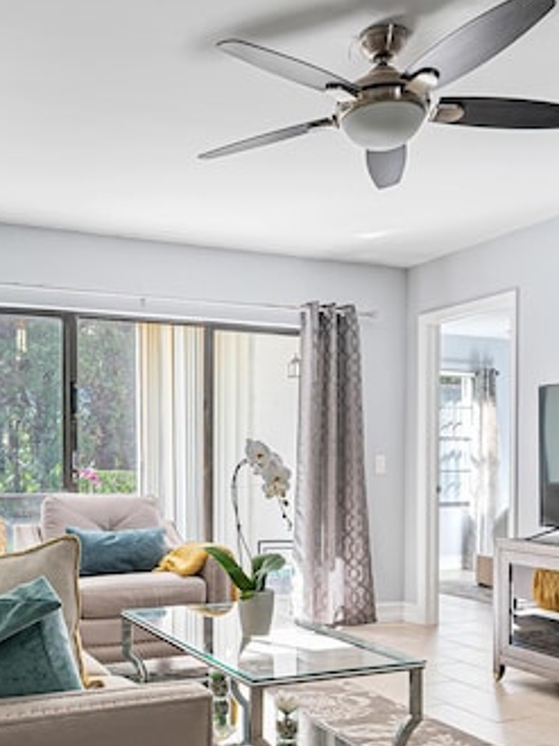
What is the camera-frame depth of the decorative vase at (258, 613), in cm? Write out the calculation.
Edge pixels: (255, 591), (255, 637)
Real span across the view ≈ 17.2 cm
Span in pixels = 637 − 591 = 46 px
Focal length ≈ 860 px
Depth = focal length × real span ÷ span in pixels = 860 × 17.2 ÷ 46 = 321.6 cm
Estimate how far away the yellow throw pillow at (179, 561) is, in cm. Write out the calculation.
Edge pixels: (161, 559), (207, 559)
Real span across the view ≈ 25.4 cm
Span in pixels = 207 − 161 = 46 px
Depth = focal length × real span ÷ span in pixels = 860 × 25.4 ÷ 46 = 474.9 cm
